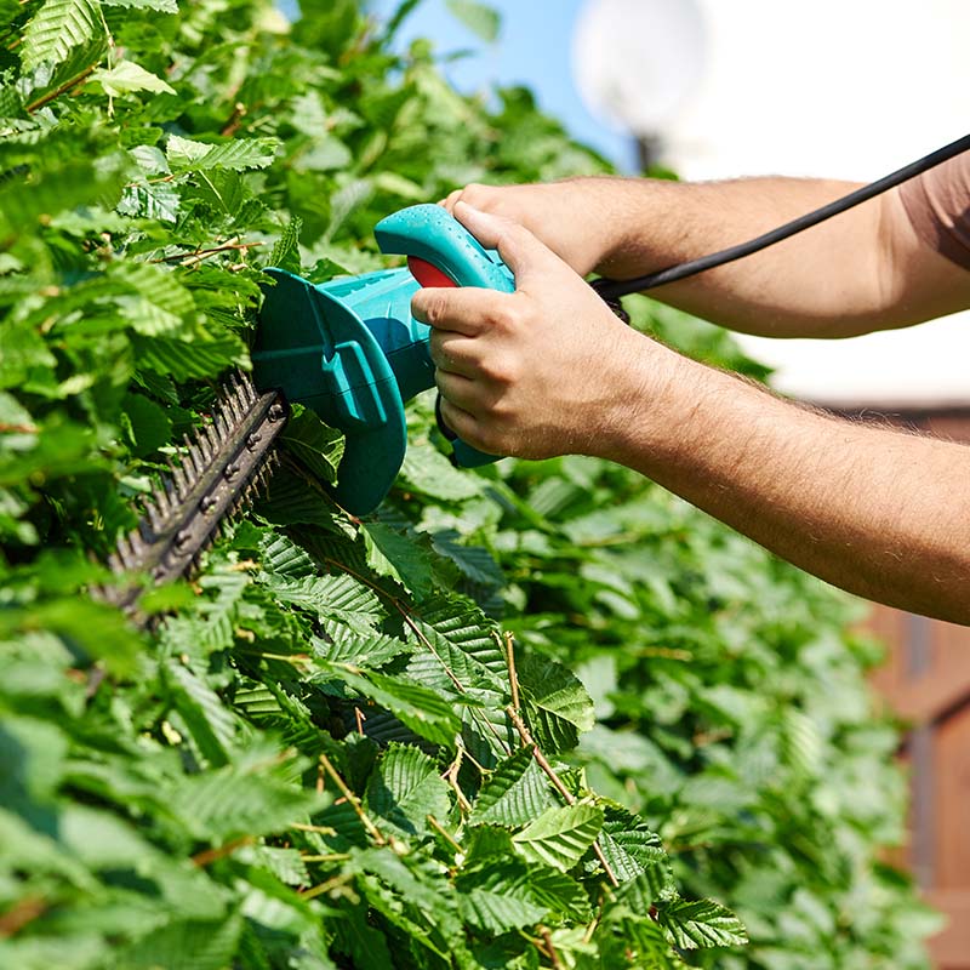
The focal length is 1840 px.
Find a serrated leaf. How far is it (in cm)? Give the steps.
Pixel: (241, 800)
Edges: (171, 804), (325, 797)
Size in pixels = sqrt((325 - 171)^2 + (804 - 797)^2) = 154 px
Real size ≈ 6.1 cm
Depth = focal length * real size / size in pixels = 1840 * 6.1 / 154 = 72.9 cm
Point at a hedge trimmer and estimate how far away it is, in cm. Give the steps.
Pixel: (323, 376)
Edges: (108, 598), (472, 238)
Size in pixels = sqrt((472 - 108)^2 + (598 - 238)^2) = 512 px
Real size ≈ 25.9 cm
Depth = focal length * real size / size in pixels = 1840 * 25.9 / 512 = 93.1 cm
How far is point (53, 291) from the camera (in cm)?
77.4
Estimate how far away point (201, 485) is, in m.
0.84
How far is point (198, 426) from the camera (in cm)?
87.5
